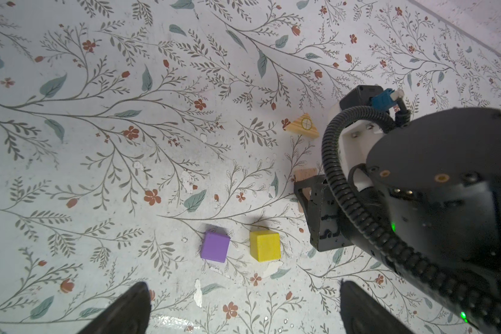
(1) Camera-to-purple cube @ x=215, y=246 range? Report lengths in inches.
Solution: The depth of the purple cube @ x=215, y=246 is 10 inches.
(2) Guess how far the yellow cube @ x=265, y=240 is from the lens. Report lengths in inches.
Solution: In this image, the depth of the yellow cube @ x=265, y=240 is roughly 10 inches.
